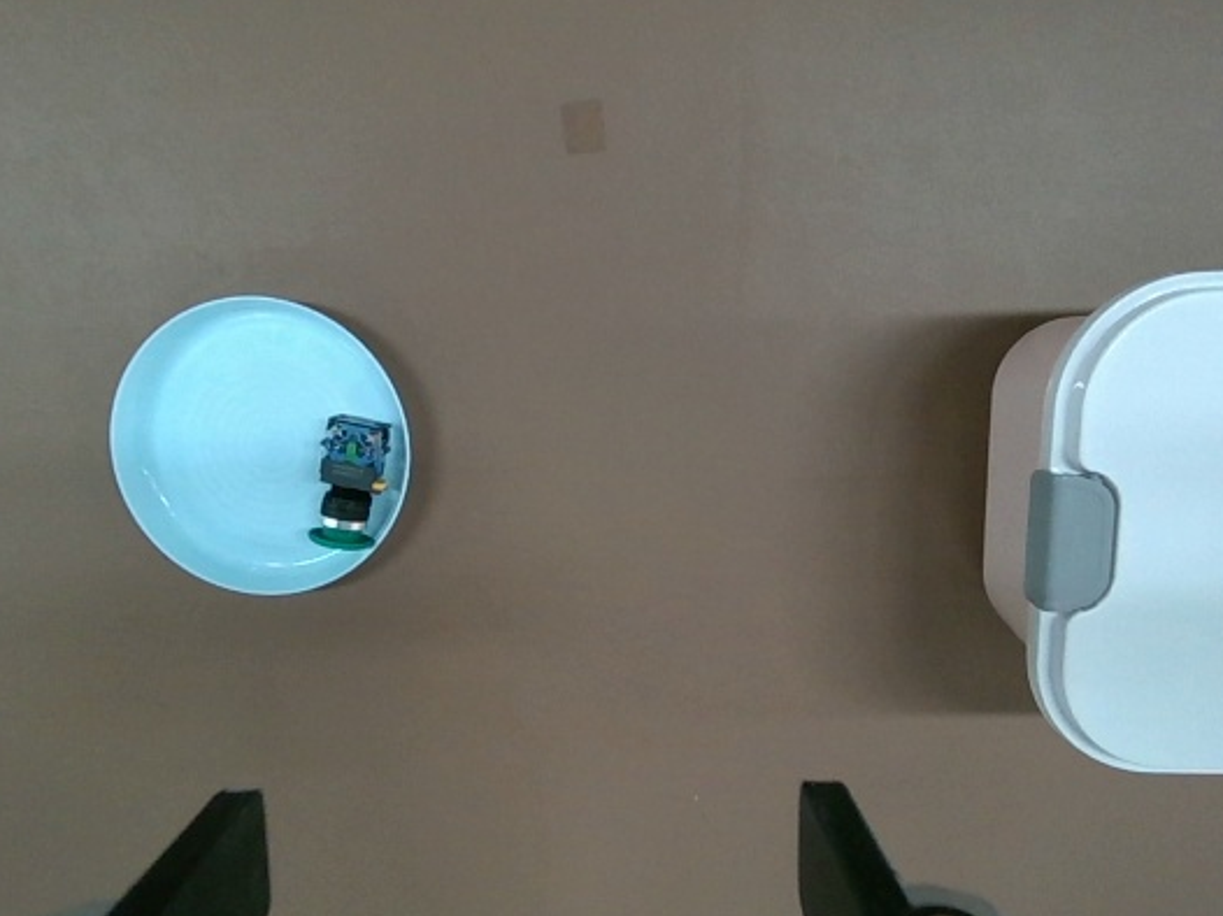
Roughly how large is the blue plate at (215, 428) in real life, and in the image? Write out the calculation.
True span ≈ 18.7 cm
Opposite edges: (151, 337), (368, 554)
Span in the image = √((368 - 151)² + (554 - 337)²) = 307 px
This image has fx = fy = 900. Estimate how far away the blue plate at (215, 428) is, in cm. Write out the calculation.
Depth = focal length × true span / span in the image = 900 × 18.7 / 307 = 54.8 cm
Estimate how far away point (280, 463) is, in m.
0.566
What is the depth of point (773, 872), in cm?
60.8
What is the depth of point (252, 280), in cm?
54.9
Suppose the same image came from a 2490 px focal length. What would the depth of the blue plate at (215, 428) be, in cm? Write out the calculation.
Depth = focal length × true span / span in the image = 2490 × 18.7 / 307 = 151.7 cm
